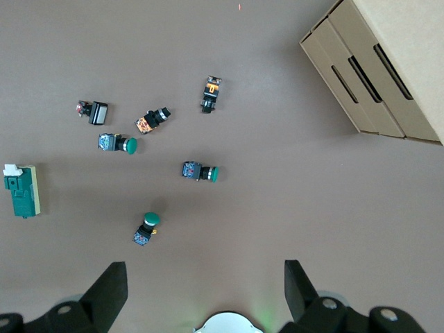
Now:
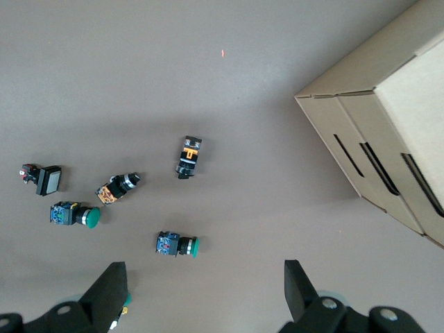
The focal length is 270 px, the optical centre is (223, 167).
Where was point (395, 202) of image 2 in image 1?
[380, 111]
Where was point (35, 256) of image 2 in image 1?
[83, 181]
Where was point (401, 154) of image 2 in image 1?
[373, 48]
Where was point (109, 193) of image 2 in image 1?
[145, 123]
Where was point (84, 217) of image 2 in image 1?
[125, 144]
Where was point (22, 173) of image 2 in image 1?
[78, 107]
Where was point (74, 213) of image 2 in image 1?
[117, 141]
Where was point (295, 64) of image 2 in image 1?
[300, 15]
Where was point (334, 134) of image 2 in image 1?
[331, 66]
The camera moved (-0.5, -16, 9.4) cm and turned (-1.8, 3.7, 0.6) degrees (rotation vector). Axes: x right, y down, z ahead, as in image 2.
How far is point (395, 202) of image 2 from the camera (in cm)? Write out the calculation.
Same point in image 1: (380, 111)
Lens distortion: small
Corrected for the turn = (380, 111) rotated by (1.8, -3.7, -0.6) degrees = (358, 103)
Shift in y = 103 - 202 = -99 px
Pixels from centre = 103 - 167 = -64 px
Depth = (focal length * move down - pixels from centre * move ahead) / shift = (270 * (-16) - (-64) * 9.4) / (-99) = (-4320 - (-601.6)) / (-99) = -3718.4 / (-99) = 37.6 cm
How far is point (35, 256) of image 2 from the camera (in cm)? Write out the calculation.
Same point in image 1: (83, 181)
Lens distortion: small
Corrected for the turn = (83, 181) rotated by (1.8, -3.7, -0.6) degrees = (60, 174)
Shift in y = 174 - 256 = -82 px
Pixels from centre = 174 - 167 = 7 px
Depth = (focal length * move down - pixels from centre * move ahead) / shift = (270 * (-16) - 7 * 9.4) / (-82) = (-4320 - 65.8) / (-82) = -4385.8 / (-82) = 53.5 cm
